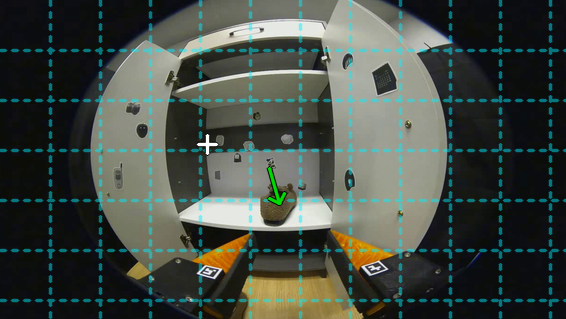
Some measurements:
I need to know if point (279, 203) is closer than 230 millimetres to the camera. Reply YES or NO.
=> NO.
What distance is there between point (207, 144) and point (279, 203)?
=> 473 millimetres.
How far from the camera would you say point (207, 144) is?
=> 622 millimetres.
